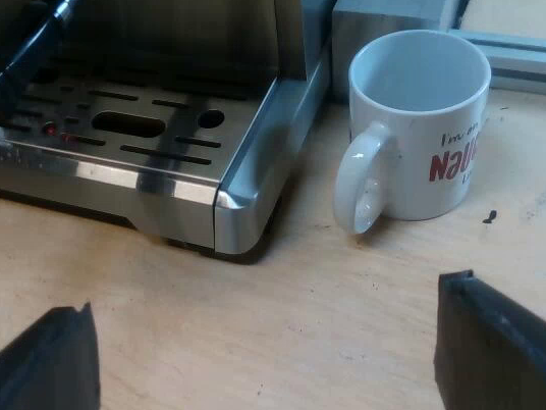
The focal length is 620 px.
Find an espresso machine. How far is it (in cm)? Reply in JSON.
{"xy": [165, 117], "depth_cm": 43.1}
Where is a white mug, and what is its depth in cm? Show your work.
Pixel: (419, 82)
Opposite edges: (402, 218), (425, 31)
Size in pixels = √((425 − 402)² + (218 − 31)²) = 188 px
Physical size ≈ 12.0 cm
Depth = focal length × physical size / size in pixels = 620 × 12.0 / 188 = 39.6 cm
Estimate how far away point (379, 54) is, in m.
0.40
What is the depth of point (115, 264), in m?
0.42
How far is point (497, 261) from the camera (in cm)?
38.7
